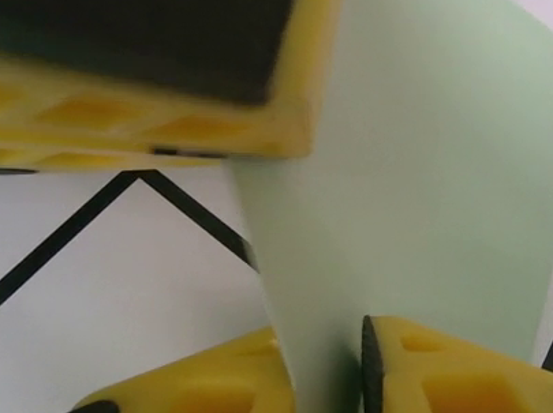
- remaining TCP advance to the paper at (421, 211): 4.1 centimetres.
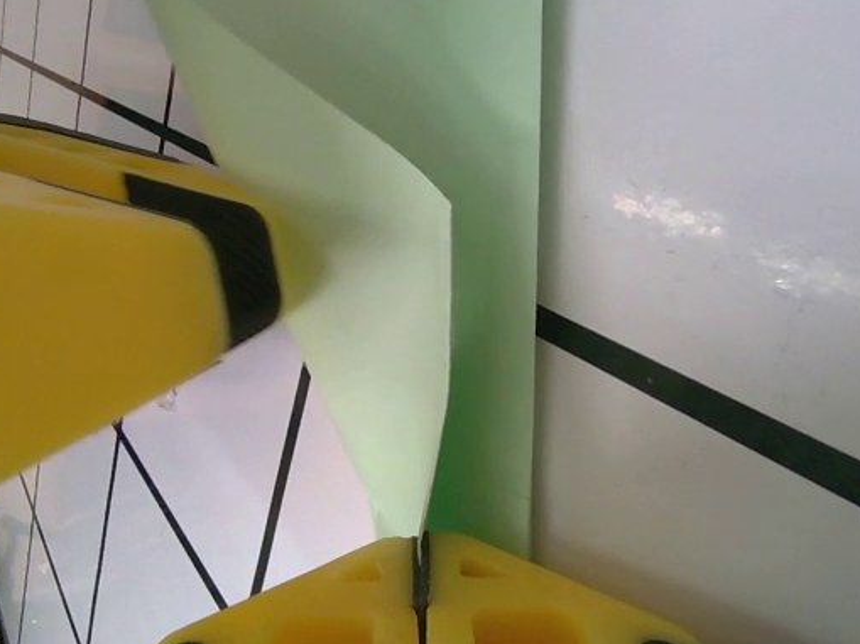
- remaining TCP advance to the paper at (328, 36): 4.7 centimetres.
